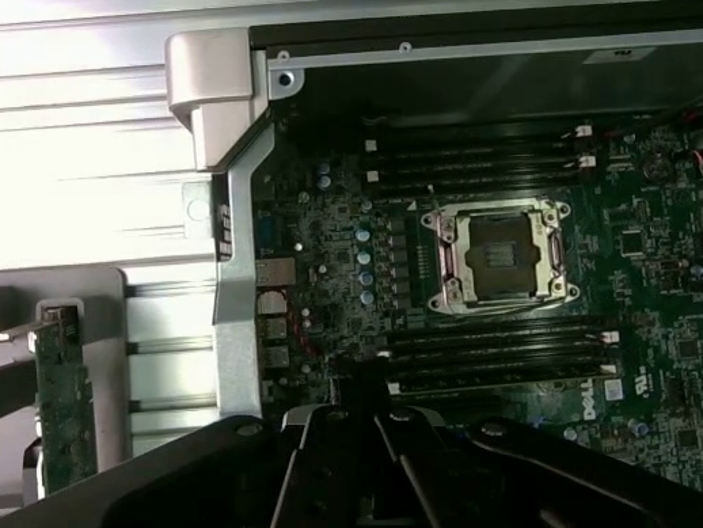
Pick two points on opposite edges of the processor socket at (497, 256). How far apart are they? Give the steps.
True span ≈ 8.5 cm
Opposite edges: (438, 262), (563, 250)
Apparent span = √((563 − 438)² + (262 − 250)²) = 126 px
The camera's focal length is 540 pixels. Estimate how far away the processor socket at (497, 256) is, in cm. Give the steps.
Distance = focal length × true span / apparent span = 540 × 8.5 / 126 = 36.4 cm
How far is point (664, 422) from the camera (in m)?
0.352
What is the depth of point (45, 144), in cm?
38.5
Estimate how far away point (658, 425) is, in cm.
35.2
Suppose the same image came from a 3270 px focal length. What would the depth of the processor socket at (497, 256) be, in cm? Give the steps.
Distance = focal length × true span / apparent span = 3270 × 8.5 / 126 = 220.6 cm
